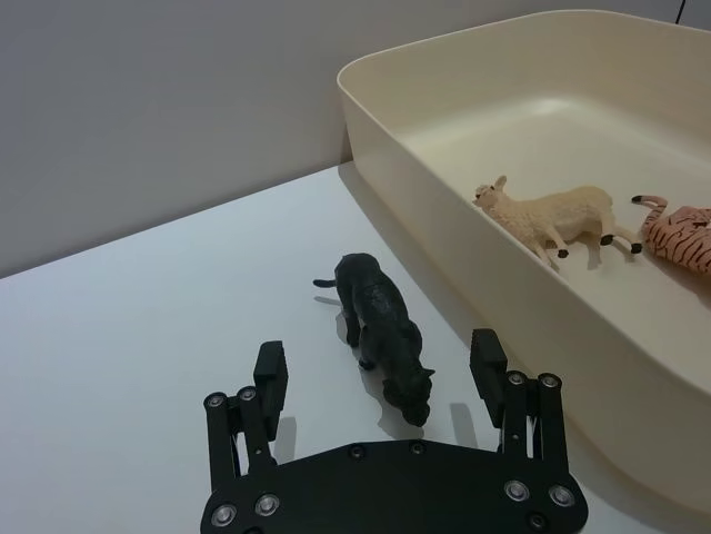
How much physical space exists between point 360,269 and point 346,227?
0.379ft

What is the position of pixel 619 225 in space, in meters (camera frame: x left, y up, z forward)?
(-0.169, 0.023, 0.280)

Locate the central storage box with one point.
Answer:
[373,106]

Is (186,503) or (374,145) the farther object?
(374,145)

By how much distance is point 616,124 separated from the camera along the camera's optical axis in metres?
0.369

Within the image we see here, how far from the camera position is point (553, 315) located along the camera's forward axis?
0.159m

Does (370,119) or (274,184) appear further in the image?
(274,184)

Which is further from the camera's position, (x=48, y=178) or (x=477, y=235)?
(x=48, y=178)

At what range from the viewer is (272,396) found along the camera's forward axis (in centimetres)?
15.7

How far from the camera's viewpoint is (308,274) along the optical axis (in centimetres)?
28.3

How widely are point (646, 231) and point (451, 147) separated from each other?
0.172 m

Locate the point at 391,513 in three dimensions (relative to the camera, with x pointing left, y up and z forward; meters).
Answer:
(-0.008, -0.060, 0.103)

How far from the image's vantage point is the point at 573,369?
0.164 meters

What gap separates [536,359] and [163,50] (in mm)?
283

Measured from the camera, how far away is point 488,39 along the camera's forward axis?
14.50 inches

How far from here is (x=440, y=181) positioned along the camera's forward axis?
0.202m

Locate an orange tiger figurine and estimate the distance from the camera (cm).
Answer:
[680, 229], 23.7 cm

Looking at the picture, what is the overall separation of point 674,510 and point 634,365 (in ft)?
0.279

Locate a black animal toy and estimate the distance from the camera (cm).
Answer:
(381, 320), 18.7 cm

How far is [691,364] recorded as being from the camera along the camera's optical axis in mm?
204
